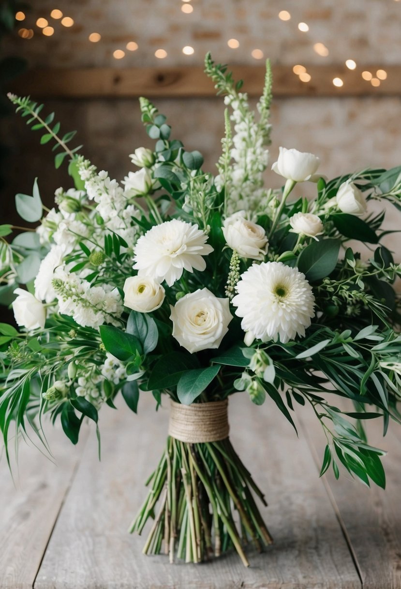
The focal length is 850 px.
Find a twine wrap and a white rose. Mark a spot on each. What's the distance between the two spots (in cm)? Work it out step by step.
Twine wrap: pixel (199, 422), depth ≈ 95.6 cm
White rose: pixel (200, 320), depth ≈ 84.5 cm
Difference in the image plane ≈ 11.7 cm
Depth difference = 95.6 − 84.5 = 11.1 cm
Distance = √(difference in the image plane² + depth difference²) = √(11.7² + 11.1²) = 16.1 cm
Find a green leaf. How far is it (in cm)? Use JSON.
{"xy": [354, 228], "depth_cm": 93.3}
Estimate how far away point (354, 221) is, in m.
0.933
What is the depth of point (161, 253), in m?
0.836
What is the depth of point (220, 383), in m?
0.936
